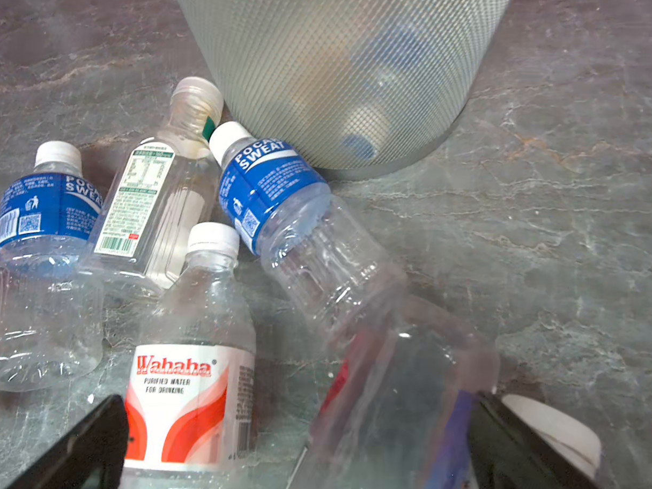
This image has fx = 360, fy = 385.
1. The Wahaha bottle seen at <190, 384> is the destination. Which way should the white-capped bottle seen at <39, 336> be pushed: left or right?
right
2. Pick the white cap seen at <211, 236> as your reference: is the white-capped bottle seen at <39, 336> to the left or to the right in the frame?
left
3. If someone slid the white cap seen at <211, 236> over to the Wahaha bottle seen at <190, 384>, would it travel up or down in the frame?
down
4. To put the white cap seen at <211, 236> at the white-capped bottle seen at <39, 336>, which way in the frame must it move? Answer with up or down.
down
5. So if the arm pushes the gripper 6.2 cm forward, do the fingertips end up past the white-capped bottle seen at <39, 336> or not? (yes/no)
no
